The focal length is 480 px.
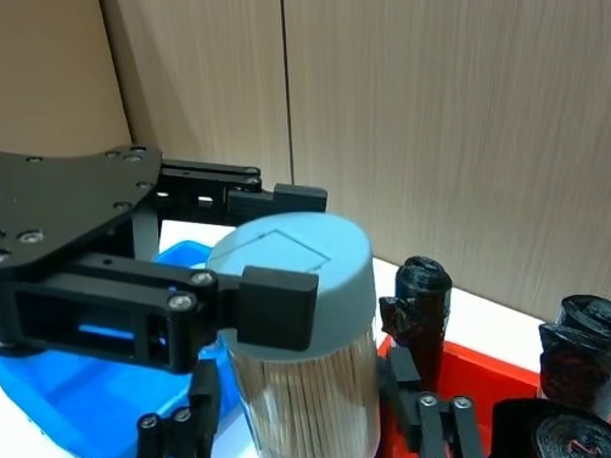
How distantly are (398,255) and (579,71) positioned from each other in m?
0.299

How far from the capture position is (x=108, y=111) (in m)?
0.838

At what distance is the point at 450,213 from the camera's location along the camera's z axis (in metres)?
0.554

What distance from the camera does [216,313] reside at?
11.4 cm

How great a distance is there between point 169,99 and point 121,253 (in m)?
0.710

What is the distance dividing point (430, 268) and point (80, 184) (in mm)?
268

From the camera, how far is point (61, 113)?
770 millimetres

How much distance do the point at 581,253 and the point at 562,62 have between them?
0.618ft

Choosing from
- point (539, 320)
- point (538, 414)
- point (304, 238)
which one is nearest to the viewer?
point (304, 238)

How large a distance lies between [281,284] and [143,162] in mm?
83

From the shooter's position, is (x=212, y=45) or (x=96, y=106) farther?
(x=96, y=106)

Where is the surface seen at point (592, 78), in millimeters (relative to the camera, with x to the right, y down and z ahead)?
(244, -128, 410)

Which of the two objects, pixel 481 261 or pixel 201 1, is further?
pixel 201 1

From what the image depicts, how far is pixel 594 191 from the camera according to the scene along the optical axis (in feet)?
1.474

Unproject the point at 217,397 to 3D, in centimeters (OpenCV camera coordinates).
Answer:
(-2.7, 5.2, 14.7)

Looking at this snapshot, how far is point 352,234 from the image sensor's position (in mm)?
135

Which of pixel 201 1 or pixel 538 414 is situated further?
pixel 201 1

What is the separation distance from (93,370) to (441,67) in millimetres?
471

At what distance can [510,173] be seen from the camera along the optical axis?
0.491 metres

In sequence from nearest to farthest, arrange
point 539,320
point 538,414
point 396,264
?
point 538,414
point 539,320
point 396,264

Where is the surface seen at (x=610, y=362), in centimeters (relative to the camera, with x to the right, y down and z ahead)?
(18.2, 8.0, 29.1)

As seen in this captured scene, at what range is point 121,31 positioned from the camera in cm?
77.9

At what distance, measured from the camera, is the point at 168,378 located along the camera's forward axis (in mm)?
483
